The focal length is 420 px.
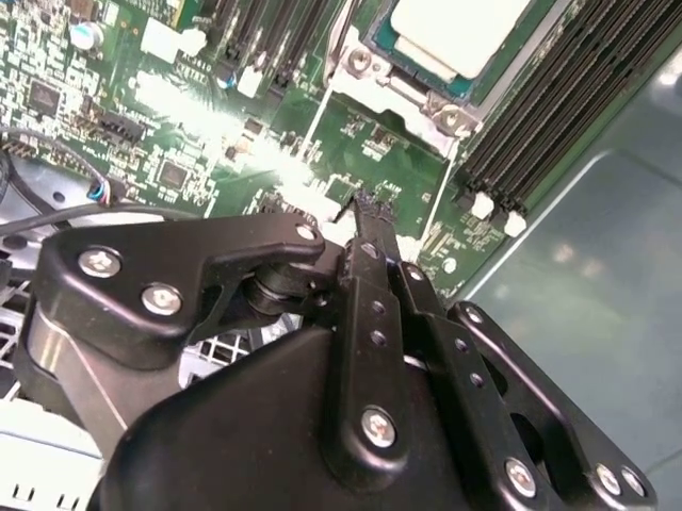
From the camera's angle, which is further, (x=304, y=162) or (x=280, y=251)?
(x=304, y=162)

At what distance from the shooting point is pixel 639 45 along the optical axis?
172mm

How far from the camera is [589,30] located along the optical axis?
16.9cm

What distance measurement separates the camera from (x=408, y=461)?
2.66 inches

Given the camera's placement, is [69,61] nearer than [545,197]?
Yes

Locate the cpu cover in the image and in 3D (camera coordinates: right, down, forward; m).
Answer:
(368, 66), at (0.012, -0.075, 0.168)

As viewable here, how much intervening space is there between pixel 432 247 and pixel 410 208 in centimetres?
2.7

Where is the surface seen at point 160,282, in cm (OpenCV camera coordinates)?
(-3.1, 0.5, 7.3)

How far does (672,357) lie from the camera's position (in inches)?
10.83

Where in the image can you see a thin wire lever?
[337,50]

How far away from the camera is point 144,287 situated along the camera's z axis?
2.75 inches

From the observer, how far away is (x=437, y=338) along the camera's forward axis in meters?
0.095

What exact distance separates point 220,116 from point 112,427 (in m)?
0.150

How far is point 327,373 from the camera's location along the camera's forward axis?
0.251 ft

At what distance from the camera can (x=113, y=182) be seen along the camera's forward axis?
0.194 m

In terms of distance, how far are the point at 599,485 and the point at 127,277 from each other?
9.3cm

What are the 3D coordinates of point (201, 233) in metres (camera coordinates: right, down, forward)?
(-0.030, -0.004, 0.092)

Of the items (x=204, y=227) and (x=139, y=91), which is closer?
(x=204, y=227)

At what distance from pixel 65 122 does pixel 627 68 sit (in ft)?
0.793
